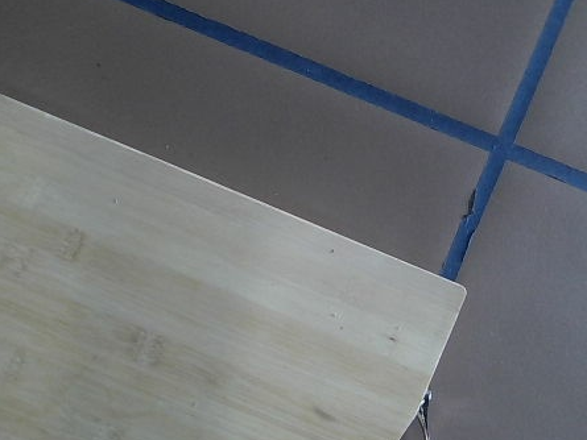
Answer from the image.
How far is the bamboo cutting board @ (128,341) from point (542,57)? 29.9 cm
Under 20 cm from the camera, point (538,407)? No
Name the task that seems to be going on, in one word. Unclear
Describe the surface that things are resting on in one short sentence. It is a flat grey-brown surface with blue strips crossing it.
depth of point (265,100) 36.7 cm
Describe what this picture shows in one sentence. A light bamboo board with a rounded corner lies on a dull grey-brown surface marked with crossing blue lines, and a small shiny object is partly visible by the board's edge.
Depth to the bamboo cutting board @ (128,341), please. 35.4 cm
